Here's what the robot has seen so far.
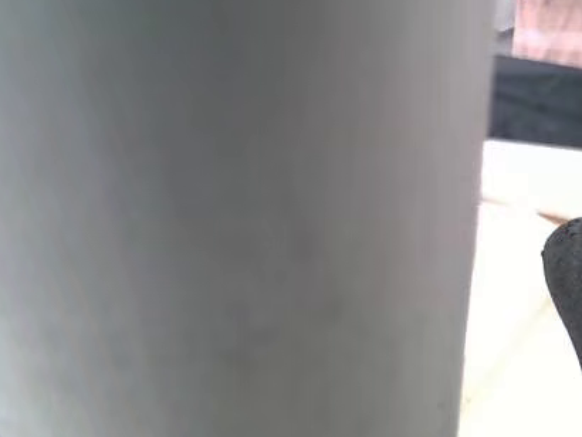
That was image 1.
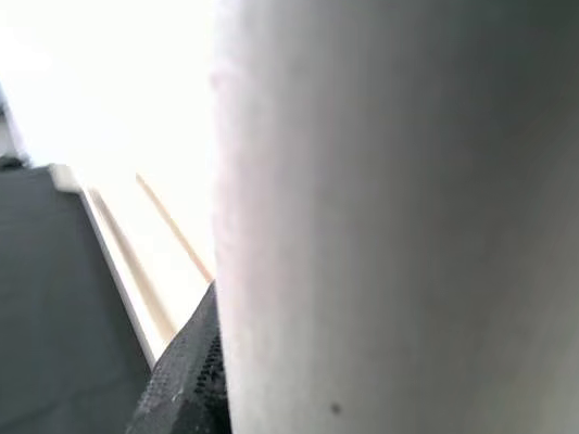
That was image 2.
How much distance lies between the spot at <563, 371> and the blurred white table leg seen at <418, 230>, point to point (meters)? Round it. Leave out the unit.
0.03
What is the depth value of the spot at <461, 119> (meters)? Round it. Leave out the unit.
0.04
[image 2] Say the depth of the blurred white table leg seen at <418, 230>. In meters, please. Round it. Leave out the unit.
0.05
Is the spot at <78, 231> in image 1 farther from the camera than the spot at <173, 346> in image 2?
nope
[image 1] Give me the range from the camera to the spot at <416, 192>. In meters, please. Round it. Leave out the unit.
0.05
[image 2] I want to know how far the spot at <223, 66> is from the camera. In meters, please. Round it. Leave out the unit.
0.05
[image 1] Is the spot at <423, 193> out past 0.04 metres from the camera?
yep
